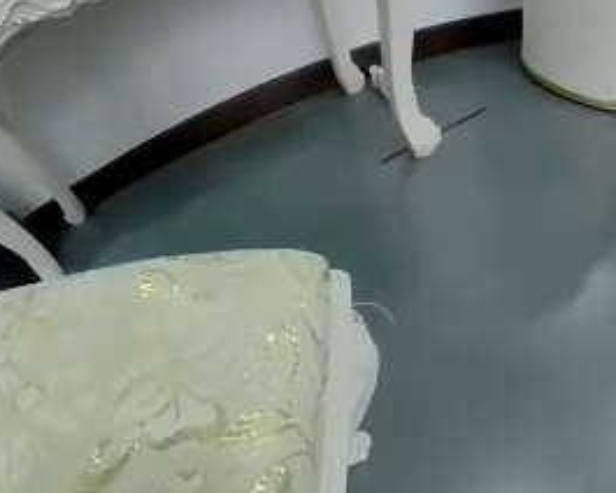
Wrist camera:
Is the spot at pixel (466,424) nearer to the point the photo was taken from than the spot at pixel (145,52)?
Yes

Report the depth value at the spot at pixel (161,33). Spell it out.
Eighty-seven centimetres

Determine the distance from the spot at pixel (145,52) to the spot at pixel (161,33). Spell it out.
Seven centimetres

Camera distance of the spot at pixel (391,154)? Spell it out.
Eighty-eight centimetres

How far is the spot at pixel (326,187) beyond the spot at pixel (445,387) as seen from the camera? Spell it out.
Thirty-four centimetres

Need depth of the spot at pixel (180,173) from the camera. Spell it out.
One hundred five centimetres

Now find how far the spot at pixel (326,187) is from the spot at pixel (391,154). Spell it out.
Eighteen centimetres

What is the true 3D distance from the spot at pixel (180,173) to the spot at pixel (445,387)? Spell it out.
Ninety-one centimetres

